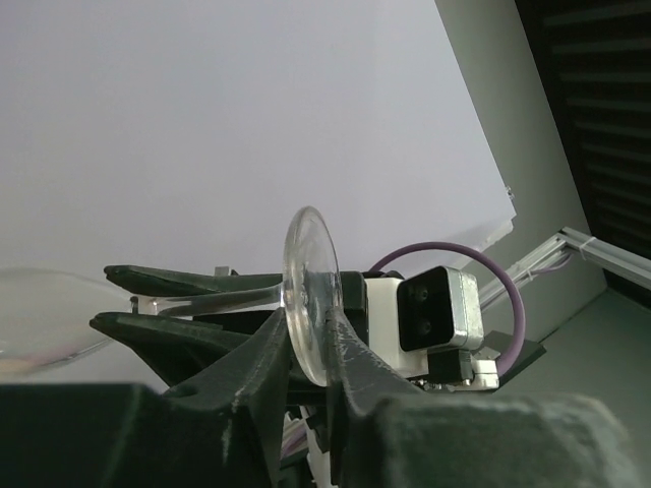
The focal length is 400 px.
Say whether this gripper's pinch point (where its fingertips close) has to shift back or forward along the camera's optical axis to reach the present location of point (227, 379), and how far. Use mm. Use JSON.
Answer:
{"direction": "back", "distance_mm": 70}

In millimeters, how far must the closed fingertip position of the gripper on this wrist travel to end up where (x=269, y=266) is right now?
539

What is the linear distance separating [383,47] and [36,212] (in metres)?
0.559

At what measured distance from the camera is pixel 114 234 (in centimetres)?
57.6

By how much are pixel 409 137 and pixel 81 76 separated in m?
0.489

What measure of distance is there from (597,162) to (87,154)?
2.373 m

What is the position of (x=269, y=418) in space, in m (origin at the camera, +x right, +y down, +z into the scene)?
(-0.013, 0.036, 0.083)

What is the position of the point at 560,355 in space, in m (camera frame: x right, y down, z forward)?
(1.497, 0.701, 2.547)

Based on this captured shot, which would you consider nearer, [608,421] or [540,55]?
[608,421]

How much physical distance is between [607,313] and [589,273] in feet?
0.929

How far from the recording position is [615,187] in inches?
82.49

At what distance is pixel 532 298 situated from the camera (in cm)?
251.2

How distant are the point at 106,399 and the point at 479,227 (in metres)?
0.837

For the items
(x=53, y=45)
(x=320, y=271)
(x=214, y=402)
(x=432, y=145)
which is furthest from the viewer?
(x=432, y=145)

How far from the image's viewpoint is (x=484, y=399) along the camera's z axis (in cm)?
3.3

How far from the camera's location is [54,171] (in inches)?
20.70

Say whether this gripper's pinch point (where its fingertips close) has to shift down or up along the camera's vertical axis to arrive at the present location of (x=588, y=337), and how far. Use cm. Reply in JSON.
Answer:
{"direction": "down", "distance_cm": 55.5}

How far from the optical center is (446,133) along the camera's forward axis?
70.0cm

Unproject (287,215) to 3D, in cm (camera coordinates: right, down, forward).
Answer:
(-7.2, -5.4, 65.5)

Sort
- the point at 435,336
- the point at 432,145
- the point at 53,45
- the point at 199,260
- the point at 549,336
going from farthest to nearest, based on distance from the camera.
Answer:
the point at 549,336 → the point at 432,145 → the point at 199,260 → the point at 53,45 → the point at 435,336

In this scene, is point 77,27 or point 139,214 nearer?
point 77,27

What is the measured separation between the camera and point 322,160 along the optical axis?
25.33 inches

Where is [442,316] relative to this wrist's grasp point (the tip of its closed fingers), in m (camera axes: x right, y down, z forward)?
(0.066, 0.011, 0.056)

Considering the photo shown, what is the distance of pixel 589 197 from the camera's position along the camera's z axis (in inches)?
91.59

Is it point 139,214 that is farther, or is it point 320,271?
point 139,214

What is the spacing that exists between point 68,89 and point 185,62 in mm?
151

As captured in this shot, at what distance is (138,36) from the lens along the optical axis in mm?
505
